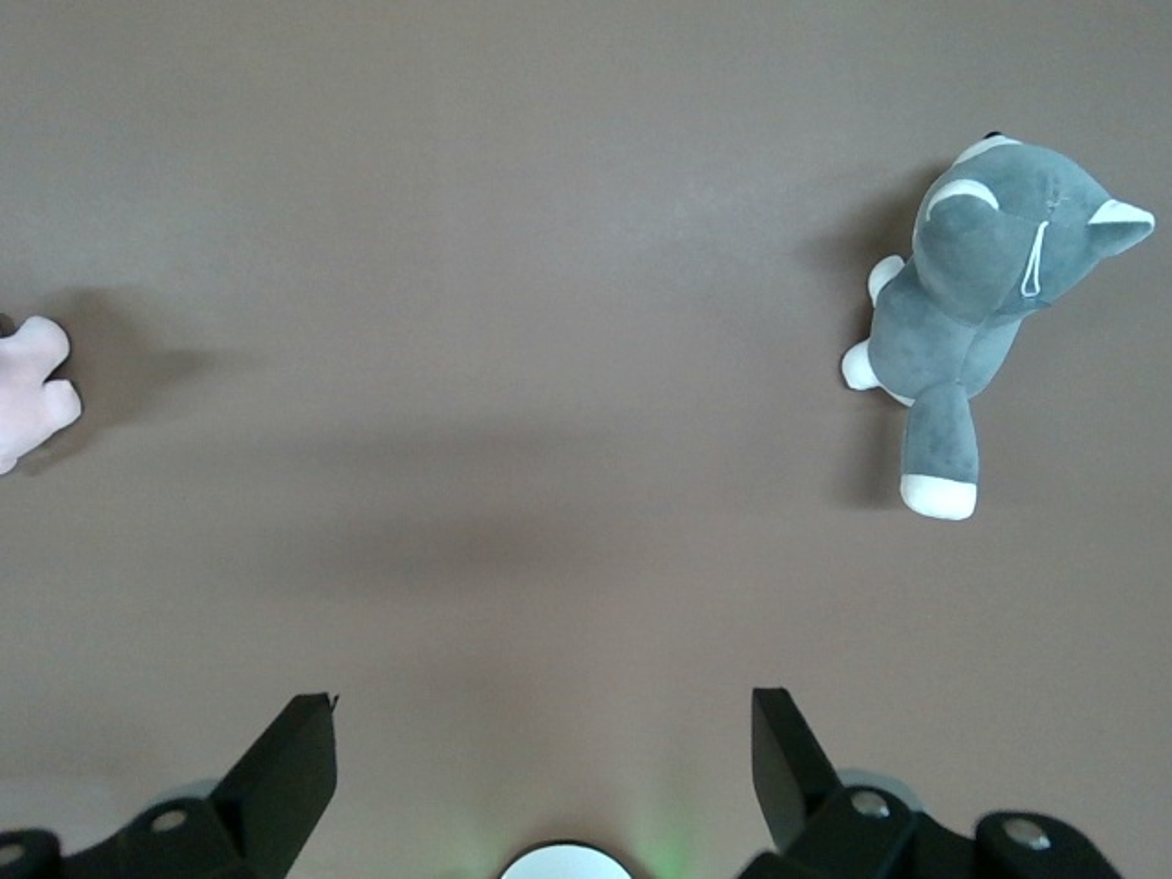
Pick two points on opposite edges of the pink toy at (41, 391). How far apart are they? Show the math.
True size ≈ 10.5 cm
Edge pixels: (41, 317), (41, 442)
Size in the image = 442 − 317 = 125 px
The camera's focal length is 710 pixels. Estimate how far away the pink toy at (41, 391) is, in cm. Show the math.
Distance from the camera = focal length × true size / size in the image = 710 × 10.5 / 125 = 59.6 cm
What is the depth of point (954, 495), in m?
0.51
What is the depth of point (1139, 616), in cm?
64.1
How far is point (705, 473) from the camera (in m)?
0.62
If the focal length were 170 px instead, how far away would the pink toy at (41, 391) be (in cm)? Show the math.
Distance from the camera = focal length × true size / size in the image = 170 × 10.5 / 125 = 14.3 cm
